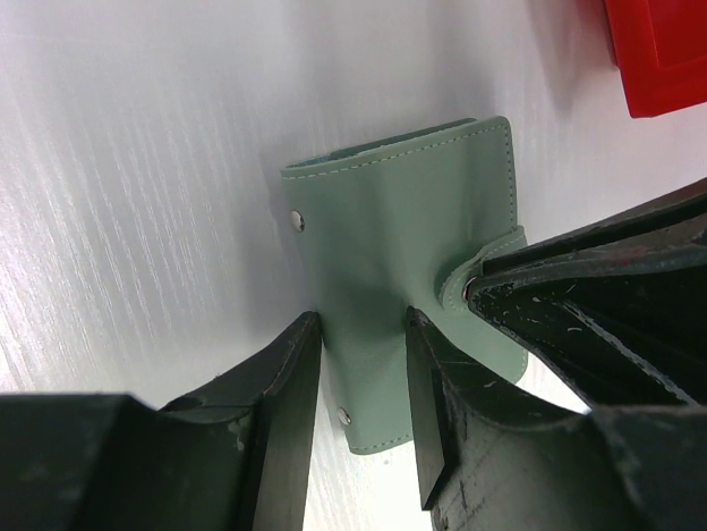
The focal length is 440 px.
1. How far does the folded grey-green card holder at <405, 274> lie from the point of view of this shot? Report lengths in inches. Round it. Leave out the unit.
6
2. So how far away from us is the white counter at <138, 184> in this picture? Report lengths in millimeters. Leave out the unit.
123
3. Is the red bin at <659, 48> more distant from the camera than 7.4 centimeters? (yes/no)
yes
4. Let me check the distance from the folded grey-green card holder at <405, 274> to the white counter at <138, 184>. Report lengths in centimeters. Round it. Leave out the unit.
8
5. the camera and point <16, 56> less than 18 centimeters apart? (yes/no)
yes
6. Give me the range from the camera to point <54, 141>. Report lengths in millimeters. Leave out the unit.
114
